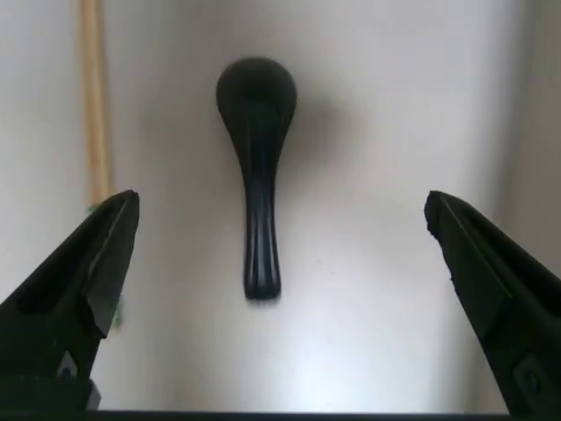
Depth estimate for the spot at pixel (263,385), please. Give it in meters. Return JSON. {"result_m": 0.259}
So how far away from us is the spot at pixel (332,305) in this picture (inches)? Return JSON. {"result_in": 10.3}
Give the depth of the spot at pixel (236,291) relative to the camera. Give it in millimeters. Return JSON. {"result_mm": 253}
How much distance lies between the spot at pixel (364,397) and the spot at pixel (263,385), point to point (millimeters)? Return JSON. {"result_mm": 70}
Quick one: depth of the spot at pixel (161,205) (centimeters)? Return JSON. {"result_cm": 23.8}
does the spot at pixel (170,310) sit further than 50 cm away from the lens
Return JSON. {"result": false}
